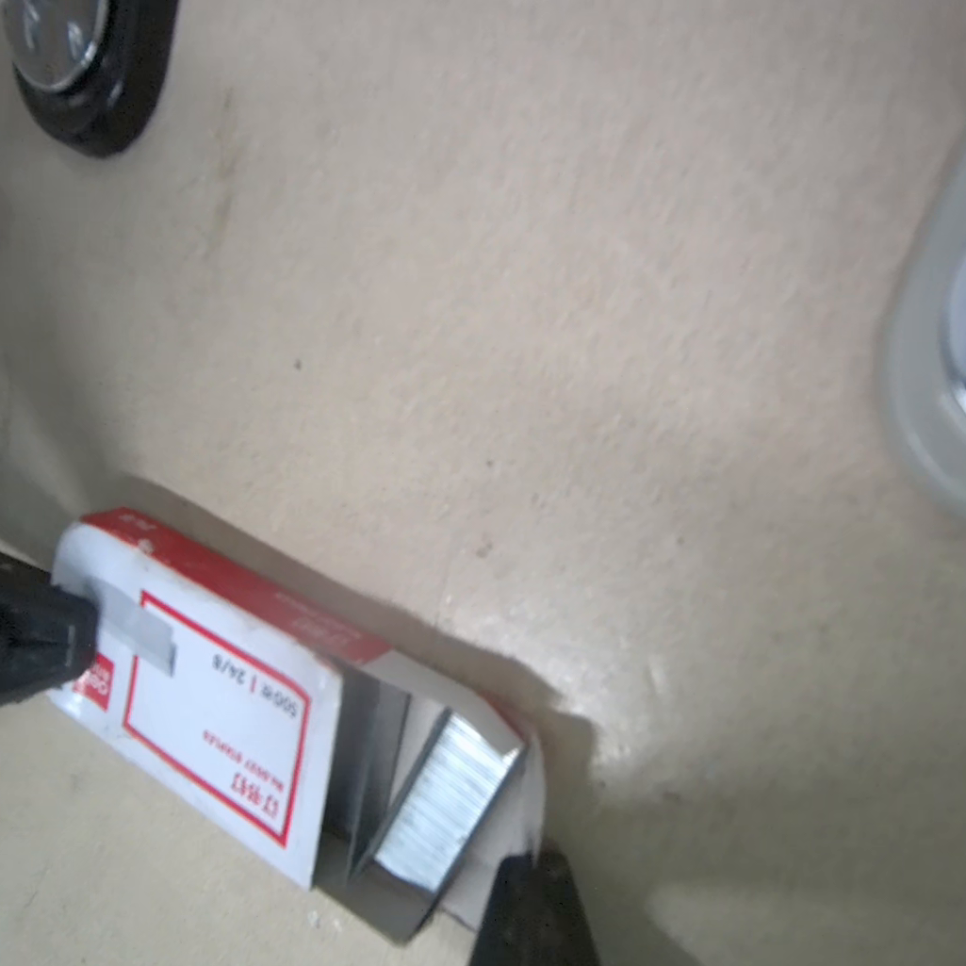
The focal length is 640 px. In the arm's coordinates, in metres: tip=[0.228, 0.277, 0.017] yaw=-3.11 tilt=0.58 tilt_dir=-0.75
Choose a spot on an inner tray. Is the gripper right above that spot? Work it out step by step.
Inner tray: pixel (406, 911)
Going straight down, the gripper lands at: (539, 881)
Offset right in the image ≈ -0.019 m
Offset up in the image ≈ -0.004 m
Image right, in the arm's axes = (cos(yaw), sin(yaw)) = (cos(-3.11), sin(-3.11)) = (-1.000, -0.032)
Image up, in the arm's axes = (-sin(yaw), cos(yaw)) = (0.032, -1.000)
Move = offset right × image right + offset up × image up = -0.019 × (-1.000, -0.032) + (-0.004) × (0.032, -1.000) = (0.019, 0.005) m
New position = tip + move = (0.228, 0.277) + (0.019, 0.005) = (0.247, 0.282) m
Length of the move = √(0.019² + 0.005²) = 0.01965 m
Lined up (within 0.02 m)? 0.01965 < 0.02, so yes
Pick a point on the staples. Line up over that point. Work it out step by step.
Staples: pixel (446, 803)
Going straight down, the gripper lands at: (539, 881)
Offset right in the image ≈ -0.012 m
Offset up in the image ≈ 0.013 m
Image right, in the arm's axes = (cos(yaw), sin(yaw)) = (cos(-3.11), sin(-3.11)) = (-1.000, -0.032)
Image up, in the arm's axes = (-sin(yaw), cos(yaw)) = (0.032, -1.000)
Move = offset right × image right + offset up × image up = -0.012 × (-1.000, -0.032) + 0.013 × (0.032, -1.000) = (0.012, -0.013) m
New position = tip + move = (0.228, 0.277) + (0.012, -0.013) = (0.240, 0.264) m
Length of the move = √(0.012² + (-0.013)²) = 0.018 m
Lined up before moving (within 0.02 m)? 0.018 < 0.02, so yes
